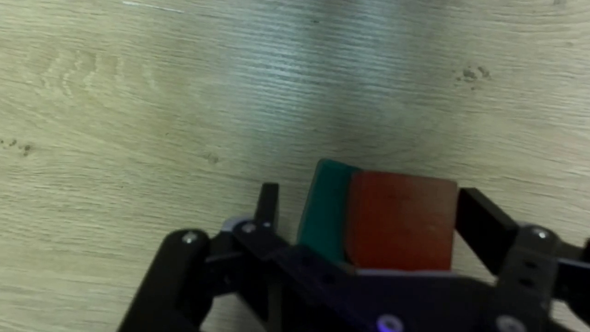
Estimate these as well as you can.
The distance from the camera to the spot at pixel (x=222, y=158) comes out to 23 centimeters.
In this image, the spot at pixel (x=455, y=49) is behind the spot at pixel (x=185, y=272) by roughly 14 centimeters.
Relative to the camera, the spot at pixel (x=62, y=203) sits at a depth of 23 centimeters.
From where the picture was taken, the spot at pixel (x=313, y=79) is about 23 centimeters away.
Looking through the camera, the spot at pixel (x=115, y=232) is about 22 centimeters away.
Going straight from the spot at pixel (x=313, y=79) to the spot at pixel (x=62, y=203) covers 19 centimeters.
The picture puts the spot at pixel (x=253, y=67) at a depth of 23 centimeters.
